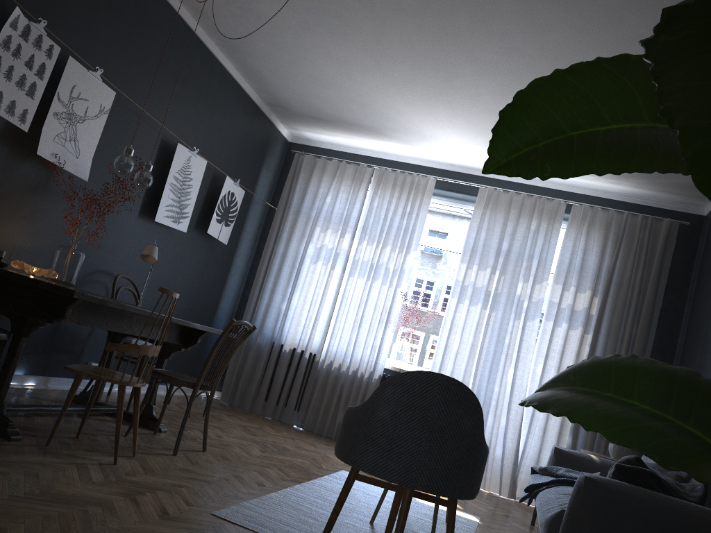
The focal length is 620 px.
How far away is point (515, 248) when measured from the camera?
5896 mm

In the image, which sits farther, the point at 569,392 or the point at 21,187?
the point at 21,187

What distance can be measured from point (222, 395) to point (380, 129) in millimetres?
3129

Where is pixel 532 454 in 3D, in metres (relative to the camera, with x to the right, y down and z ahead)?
(1.57, 1.58, 5.48)

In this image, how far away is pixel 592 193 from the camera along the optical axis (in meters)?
5.97

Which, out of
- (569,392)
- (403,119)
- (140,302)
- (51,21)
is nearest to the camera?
(569,392)

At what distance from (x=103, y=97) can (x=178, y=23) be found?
3.52 feet

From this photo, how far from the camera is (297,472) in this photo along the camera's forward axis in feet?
12.7

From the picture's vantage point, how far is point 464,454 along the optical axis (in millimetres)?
2430

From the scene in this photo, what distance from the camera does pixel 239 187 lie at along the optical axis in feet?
19.6

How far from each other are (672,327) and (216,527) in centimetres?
468

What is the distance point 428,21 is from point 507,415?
3.40m

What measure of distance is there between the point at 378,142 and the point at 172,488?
4.43 meters

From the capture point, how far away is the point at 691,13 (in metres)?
0.28

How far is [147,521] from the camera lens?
224 cm

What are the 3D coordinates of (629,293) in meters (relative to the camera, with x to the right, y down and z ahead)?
(2.46, 0.15, 5.54)

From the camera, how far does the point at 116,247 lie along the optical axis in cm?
467

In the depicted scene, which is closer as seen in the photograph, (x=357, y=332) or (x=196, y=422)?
(x=196, y=422)

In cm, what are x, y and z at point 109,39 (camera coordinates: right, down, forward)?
(-166, -160, 414)

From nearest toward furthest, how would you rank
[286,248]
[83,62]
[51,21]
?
[51,21] → [83,62] → [286,248]

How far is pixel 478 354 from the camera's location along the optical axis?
5771mm

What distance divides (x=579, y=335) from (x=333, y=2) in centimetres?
354

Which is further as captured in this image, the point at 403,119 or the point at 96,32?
the point at 403,119
